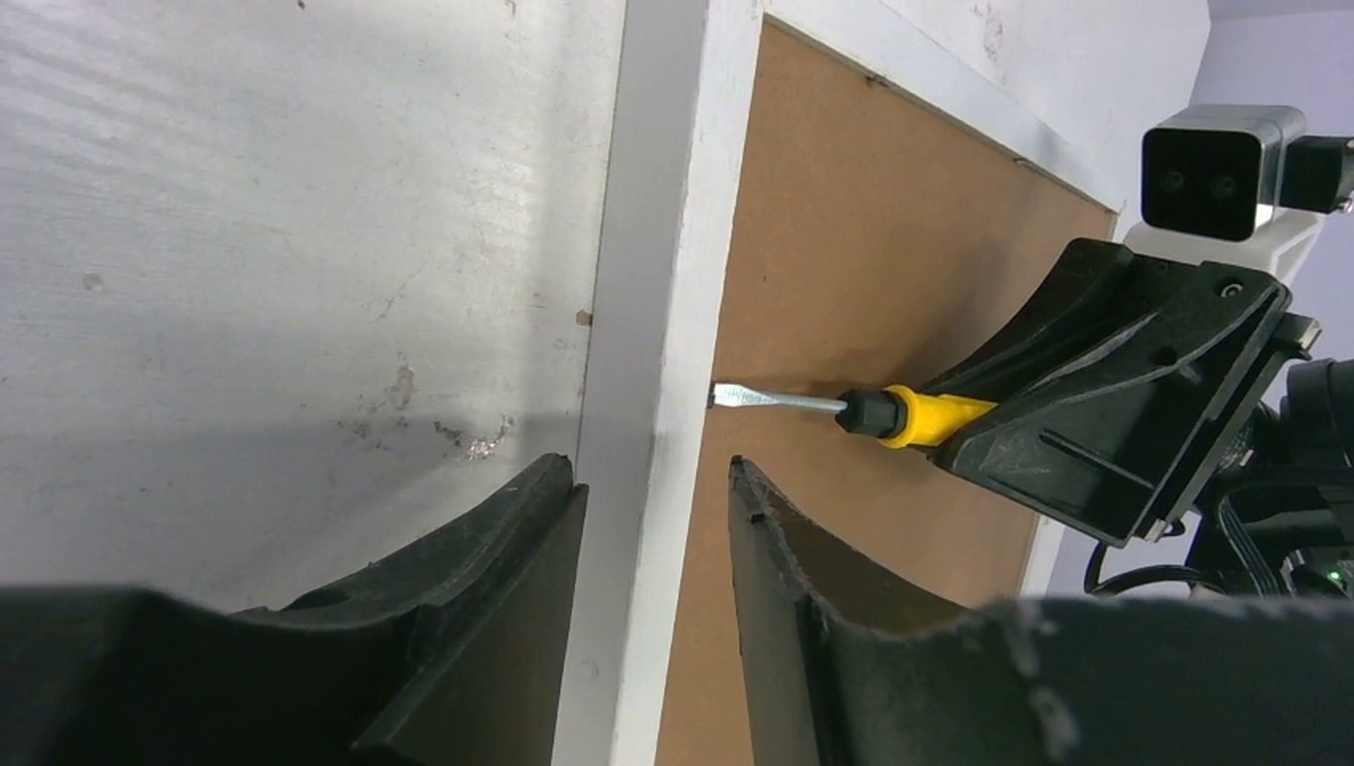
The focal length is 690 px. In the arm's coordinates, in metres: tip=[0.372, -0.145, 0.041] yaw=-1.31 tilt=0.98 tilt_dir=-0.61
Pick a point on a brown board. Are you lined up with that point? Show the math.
Brown board: at (904, 232)
Spot straight below the gripper: (554, 432)
Gap right in the image ≈ 0.138 m
Gap up in the image ≈ 0.040 m
Image right, in the arm's axes = (cos(yaw), sin(yaw)) = (cos(-1.31), sin(-1.31)) = (0.258, -0.966)
Image up, in the arm's axes = (-sin(yaw), cos(yaw)) = (0.966, 0.258)
Move = gap right × image right + gap up × image up = 0.138 × (0.258, -0.966) + 0.040 × (0.966, 0.258) = (0.074, -0.123) m
New position = tip + move = (0.372, -0.145) + (0.074, -0.123) = (0.446, -0.268) m
Distance to move = √(0.074² + (-0.123)²) = 0.144 m
Lined up (within 0.02 m)? 0.144 ≥ 0.02, so no
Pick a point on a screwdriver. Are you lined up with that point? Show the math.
Screwdriver: at (909, 418)
Spot straight below the gripper: (554, 432)
Gap right in the image ≈ 0.097 m
Gap up in the image ≈ -0.011 m (measured parallel to the ground, though from here the point appears above the landing spot)
Image right, in the arm's axes = (cos(yaw), sin(yaw)) = (cos(-1.31), sin(-1.31)) = (0.258, -0.966)
Image up, in the arm's axes = (-sin(yaw), cos(yaw)) = (0.966, 0.258)
Move = gap right × image right + gap up × image up = 0.097 × (0.258, -0.966) + (-0.011) × (0.966, 0.258) = (0.014, -0.097) m
New position = tip + move = (0.372, -0.145) + (0.014, -0.097) = (0.386, -0.242) m
Distance to move = √(0.014² + (-0.097)²) = 0.098 m
Lined up (within 0.02 m)? 0.098 ≥ 0.02, so no
